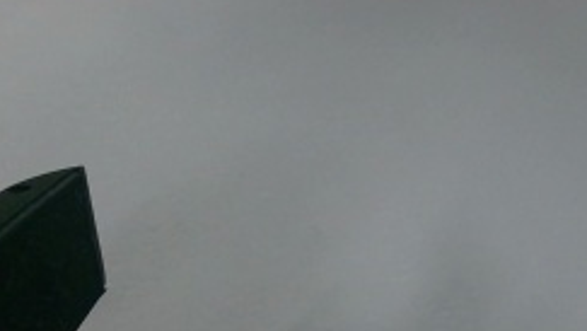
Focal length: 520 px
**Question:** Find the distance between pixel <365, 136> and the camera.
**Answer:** The range from the camera to pixel <365, 136> is 18.8 cm.

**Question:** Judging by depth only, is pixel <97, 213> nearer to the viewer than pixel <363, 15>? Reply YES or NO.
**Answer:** YES.

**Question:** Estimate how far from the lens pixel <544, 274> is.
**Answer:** The range from the camera to pixel <544, 274> is 14.8 cm.

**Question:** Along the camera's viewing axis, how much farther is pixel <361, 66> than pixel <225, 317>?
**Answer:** The depth gap between pixel <225, 317> and the farther pixel <361, 66> is 6.6 cm.

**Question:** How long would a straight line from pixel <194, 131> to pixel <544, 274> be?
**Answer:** Going straight from pixel <194, 131> to pixel <544, 274> covers 12.7 cm.

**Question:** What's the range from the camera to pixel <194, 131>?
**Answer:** Seen from the camera, pixel <194, 131> lies at a depth of 19.4 cm.

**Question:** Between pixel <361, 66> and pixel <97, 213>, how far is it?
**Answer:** Pixel <361, 66> lies at a distance from pixel <97, 213> of about 11.4 cm.

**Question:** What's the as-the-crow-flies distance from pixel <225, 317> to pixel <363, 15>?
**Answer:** The actual distance between pixel <225, 317> and pixel <363, 15> is close to 14.7 cm.

